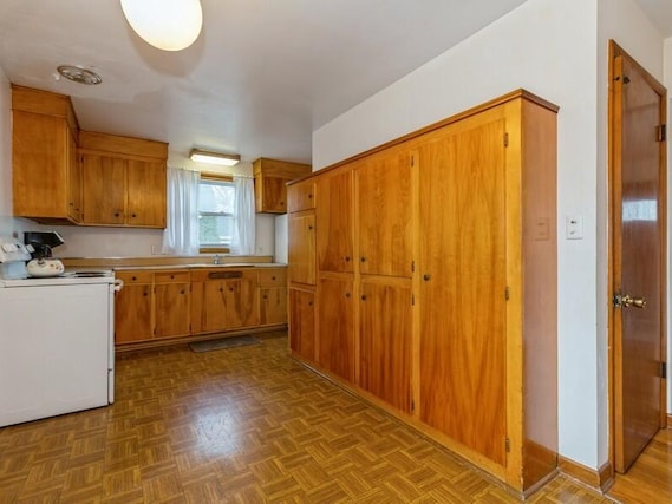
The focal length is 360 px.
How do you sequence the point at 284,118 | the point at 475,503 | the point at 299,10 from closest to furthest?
1. the point at 475,503
2. the point at 299,10
3. the point at 284,118

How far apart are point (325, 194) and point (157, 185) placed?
257cm

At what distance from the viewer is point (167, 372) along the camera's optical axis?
3413 mm

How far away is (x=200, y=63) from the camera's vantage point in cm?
251

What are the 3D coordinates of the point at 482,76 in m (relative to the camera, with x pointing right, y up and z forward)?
(0.89, 1.07, 2.15)

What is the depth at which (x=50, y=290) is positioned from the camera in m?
2.50

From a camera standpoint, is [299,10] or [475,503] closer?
[475,503]

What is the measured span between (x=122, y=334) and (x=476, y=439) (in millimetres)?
3809

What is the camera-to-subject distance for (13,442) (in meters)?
2.17

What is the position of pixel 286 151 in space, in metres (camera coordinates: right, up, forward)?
(-0.67, 1.36, 4.84)

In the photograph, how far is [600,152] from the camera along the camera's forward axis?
168 cm

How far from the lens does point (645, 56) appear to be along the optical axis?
6.63ft

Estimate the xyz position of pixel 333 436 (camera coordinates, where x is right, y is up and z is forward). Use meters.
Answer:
(-0.01, -1.13, 2.19)

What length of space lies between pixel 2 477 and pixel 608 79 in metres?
3.60

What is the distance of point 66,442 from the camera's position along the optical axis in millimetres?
2165

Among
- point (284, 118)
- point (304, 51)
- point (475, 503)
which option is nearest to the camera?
point (475, 503)

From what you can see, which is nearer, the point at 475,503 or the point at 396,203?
the point at 475,503

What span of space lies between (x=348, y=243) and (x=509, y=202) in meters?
1.35

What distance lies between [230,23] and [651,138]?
254 centimetres

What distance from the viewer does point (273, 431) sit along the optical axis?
226 centimetres

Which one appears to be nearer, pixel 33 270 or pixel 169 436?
pixel 169 436

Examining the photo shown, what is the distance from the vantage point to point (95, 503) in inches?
63.8

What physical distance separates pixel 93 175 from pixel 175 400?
2853mm
